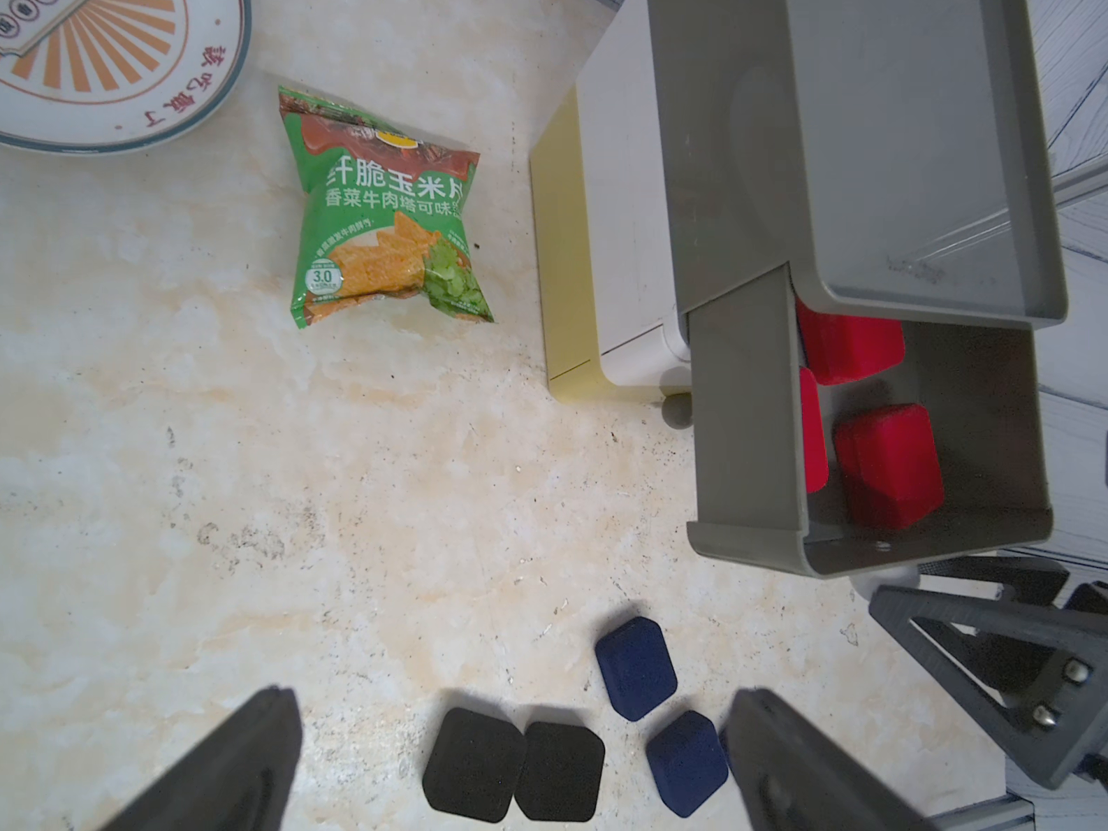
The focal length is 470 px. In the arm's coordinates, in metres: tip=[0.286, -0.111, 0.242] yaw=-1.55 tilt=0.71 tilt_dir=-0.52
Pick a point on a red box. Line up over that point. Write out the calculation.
Red box: pixel (882, 442)
Spot straight below the gripper: (358, 562)
Gap right in the image: about 0.243 m
Gap up in the image: about 0.065 m
Image right, in the arm's axes = (cos(yaw), sin(yaw)) = (cos(-1.55), sin(-1.55)) = (0.021, -1.000)
Image up, in the arm's axes = (-sin(yaw), cos(yaw)) = (1.000, 0.021)
Move = gap right * image right + gap up * image up = 0.243 * (0.021, -1.000) + 0.065 * (1.000, 0.021) = (0.070, -0.242) m
Target = tip + move = (0.286, -0.111) + (0.070, -0.242) = (0.356, -0.353) m
Length of the move = sqrt(0.070^2 + (-0.242)^2) = 0.252 m
Lined up already (within 0.02 m)? 0.252 >= 0.02, so no
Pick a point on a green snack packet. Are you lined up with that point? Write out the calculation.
Green snack packet: pixel (383, 182)
Spot straight below the gripper: (358, 562)
Gap right in the image: about 0.001 m
Gap up in the image: about 0.213 m
Image right, in the arm's axes = (cos(yaw), sin(yaw)) = (cos(-1.55), sin(-1.55)) = (0.021, -1.000)
Image up, in the arm's axes = (-sin(yaw), cos(yaw)) = (1.000, 0.021)
Move = gap right * image right + gap up * image up = 0.001 * (0.021, -1.000) + 0.213 * (1.000, 0.021) = (0.213, 0.003) m
Target = tip + move = (0.286, -0.111) + (0.213, 0.003) = (0.499, -0.108) m
Length of the move = sqrt(0.213^2 + 0.003^2) = 0.213 m
Lined up (within 0.02 m)? 0.213 >= 0.02, so no
